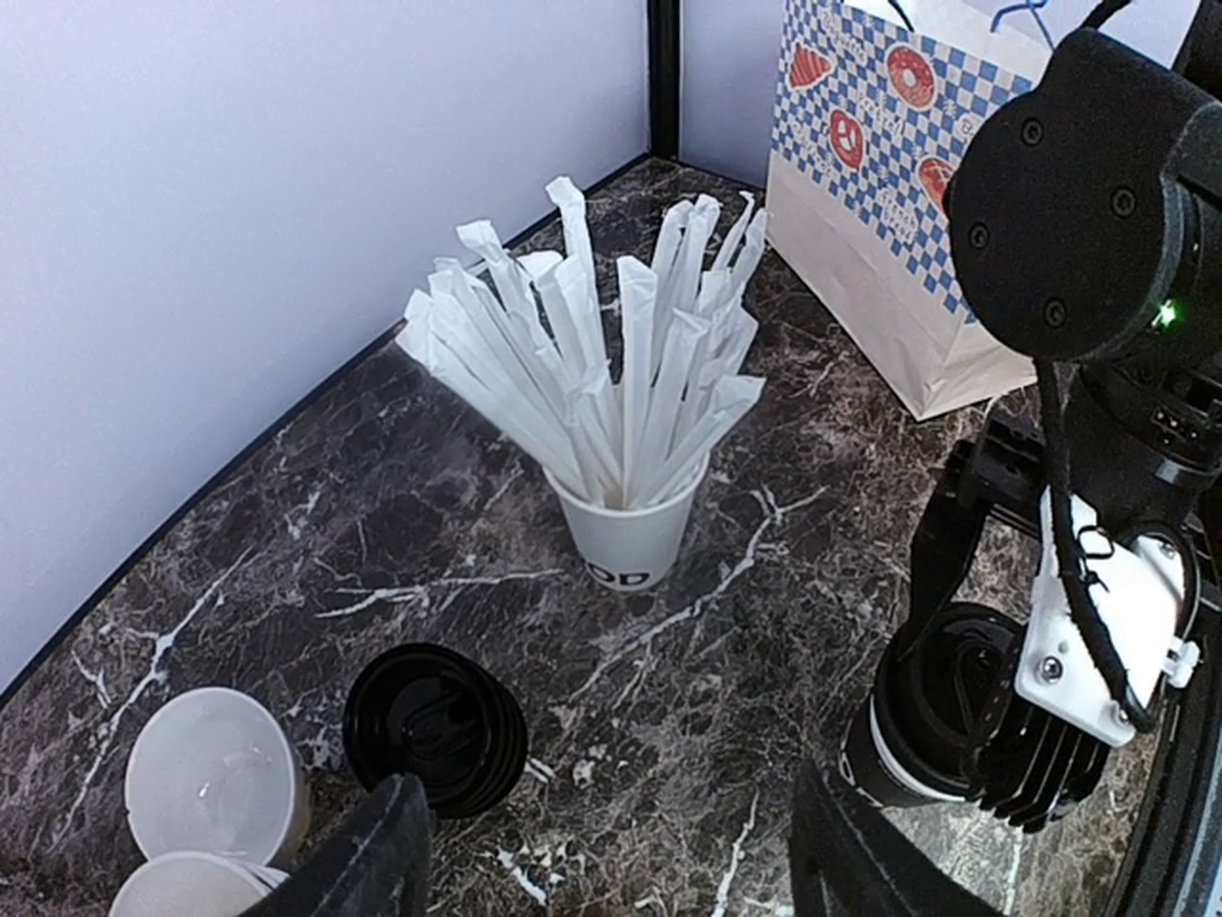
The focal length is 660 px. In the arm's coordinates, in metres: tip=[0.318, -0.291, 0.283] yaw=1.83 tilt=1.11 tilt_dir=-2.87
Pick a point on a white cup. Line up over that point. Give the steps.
White cup: at (214, 784)
Spot straight below the gripper: (631, 883)
Gap right in the picture ≈ -0.246 m
Gap up in the picture ≈ 0.035 m
Picture right, in the arm's axes = (cos(yaw), sin(yaw)) = (cos(1.83), sin(1.83)) = (-0.256, 0.967)
Picture up, in the arm's axes = (-sin(yaw), cos(yaw)) = (-0.967, -0.256)
Move = gap right * picture right + gap up * picture up = -0.246 * (-0.256, 0.967) + 0.035 * (-0.967, -0.256) = (0.029, -0.247) m
Target = tip + move = (0.318, -0.291) + (0.029, -0.247) = (0.347, -0.538) m
Distance to move = sqrt(0.029^2 + (-0.247)^2) = 0.249 m
Lined up before moving (within 0.02 m)? 0.249 >= 0.02, so no
